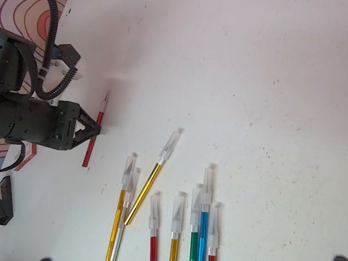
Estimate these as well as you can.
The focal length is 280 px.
How far from the camera would you say the whitish protective cap at (177, 210) is (cm)?
=> Around 36.5 centimetres
Between the spot at pixel (319, 65) and the small red block at (27, 158), which is nearer the lens?
=> The spot at pixel (319, 65)
Which object, the red knife at (89, 152) or the spot at pixel (334, 181), has more distance to the camera?
=> The red knife at (89, 152)
Check which of the spot at pixel (191, 95) and the spot at pixel (345, 31) is farther from the camera.
=> The spot at pixel (191, 95)
Let me know the depth of the spot at pixel (318, 175). Give it in cm.
=> Around 27.8 centimetres
depth of the spot at pixel (136, 63)
Give it in cm.
=> Around 50.8 centimetres
Camera-to-spot at pixel (173, 39) range (cm)?
=> Around 46.7 centimetres
How far is the whitish protective cap at (177, 210) from the small red block at (27, 158) (cm)?
=> Around 41.6 centimetres
